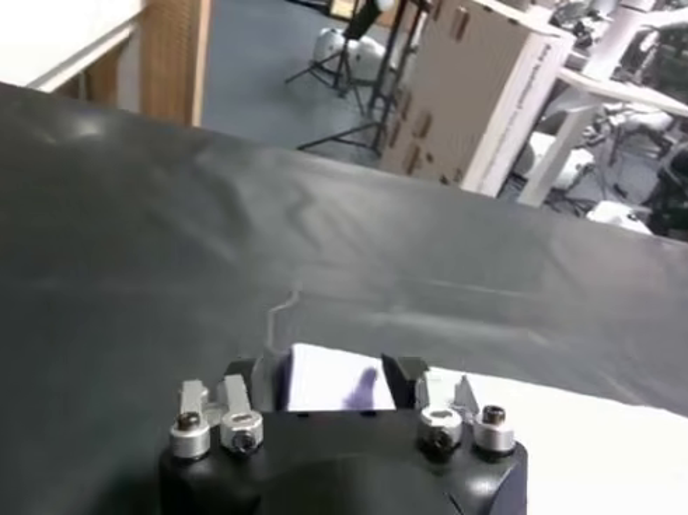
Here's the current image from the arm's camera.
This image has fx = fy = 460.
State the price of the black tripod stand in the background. I can't tell the stand's price from the photo.
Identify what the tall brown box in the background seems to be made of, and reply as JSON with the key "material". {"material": "cardboard"}
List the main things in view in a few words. Gripper, dark tabletop, white sheet, cardboard box, black tripod stand
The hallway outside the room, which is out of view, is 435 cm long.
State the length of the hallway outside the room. The hallway outside the room is 435 cm long.
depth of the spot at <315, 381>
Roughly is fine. About 21 centimeters from the camera.
